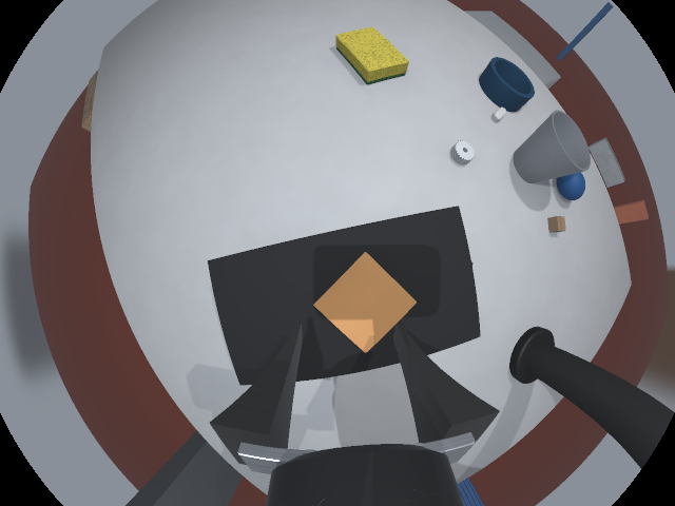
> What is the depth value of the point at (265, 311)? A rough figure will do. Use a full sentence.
The distance between the camera and the point at (265, 311) comes out to 19cm.
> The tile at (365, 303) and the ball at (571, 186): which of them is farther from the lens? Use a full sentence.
Comparing how far the tile at (365, 303) and the ball at (571, 186) are from the camera, the farther is the ball.
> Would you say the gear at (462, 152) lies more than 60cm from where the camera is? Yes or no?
No.
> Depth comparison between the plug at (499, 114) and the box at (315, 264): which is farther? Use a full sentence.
Of the plug at (499, 114) and the box at (315, 264), the one sitting further away is the plug.
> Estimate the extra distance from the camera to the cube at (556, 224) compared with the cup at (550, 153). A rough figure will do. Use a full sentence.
The cube at (556, 224) sits deeper in the scene than the cup at (550, 153), by 6cm.
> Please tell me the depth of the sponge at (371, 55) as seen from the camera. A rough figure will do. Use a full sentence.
Measured from the camera, the sponge at (371, 55) is 24cm away.
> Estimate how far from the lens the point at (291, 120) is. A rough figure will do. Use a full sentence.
From the viewpoint of this photo, the point at (291, 120) is 28cm away.
